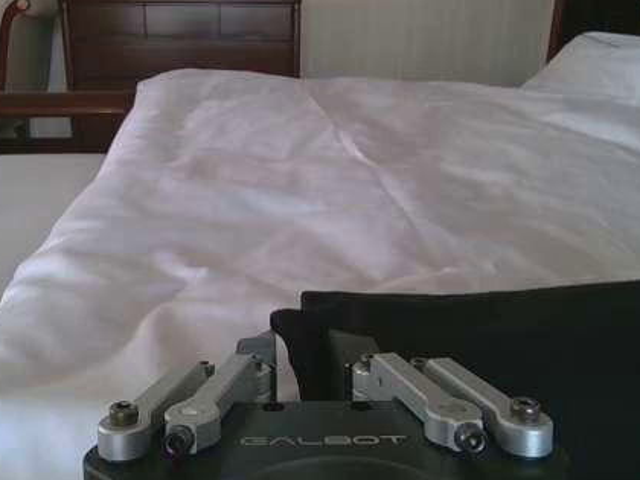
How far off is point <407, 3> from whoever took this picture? 134.9 in
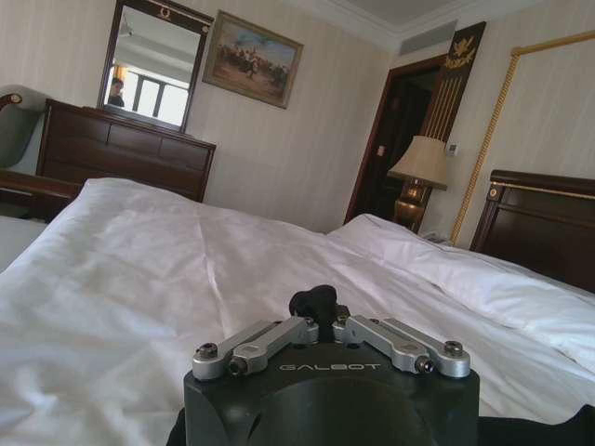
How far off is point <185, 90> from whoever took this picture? 122.5 in
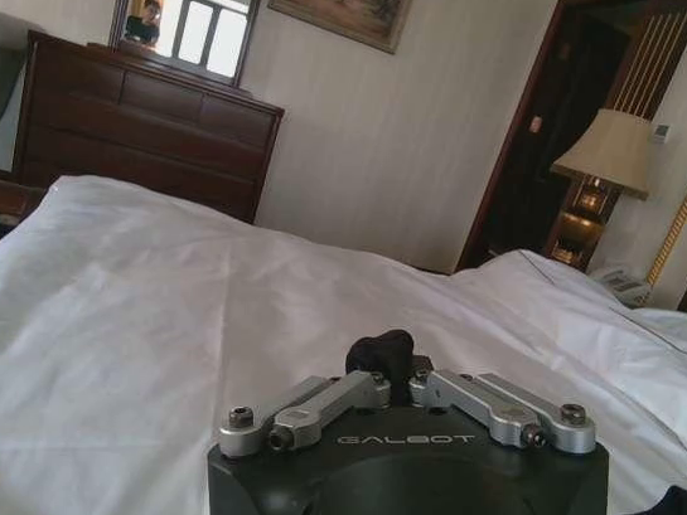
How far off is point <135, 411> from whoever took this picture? 18.5 in
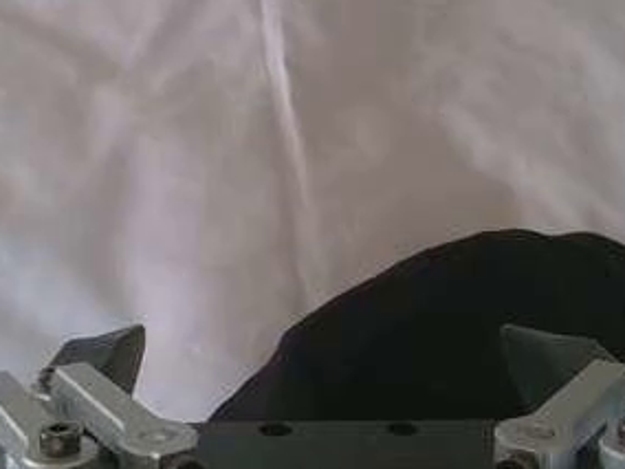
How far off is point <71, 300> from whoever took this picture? 13.1 in
